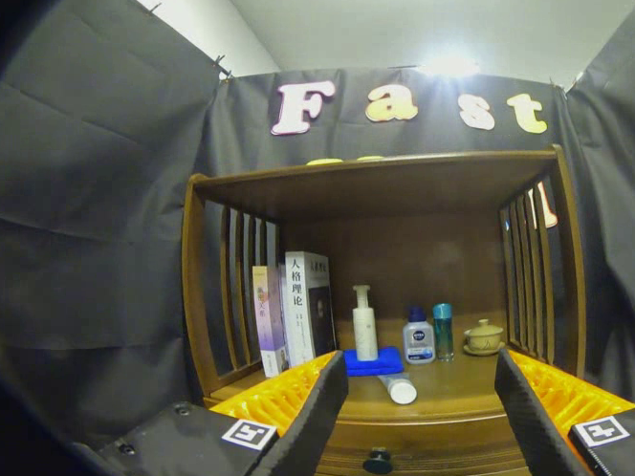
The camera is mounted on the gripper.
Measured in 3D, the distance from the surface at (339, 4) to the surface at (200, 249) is 2450 mm.
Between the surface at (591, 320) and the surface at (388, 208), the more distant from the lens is the surface at (591, 320).
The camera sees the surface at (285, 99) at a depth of 1419 mm.
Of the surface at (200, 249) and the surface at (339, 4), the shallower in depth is the surface at (200, 249).
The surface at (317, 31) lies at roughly 2129 mm from the camera.
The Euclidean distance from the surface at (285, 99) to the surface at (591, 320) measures 1788 mm.
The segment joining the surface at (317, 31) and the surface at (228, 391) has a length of 2813 mm.
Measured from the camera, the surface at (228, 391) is 459 mm away.
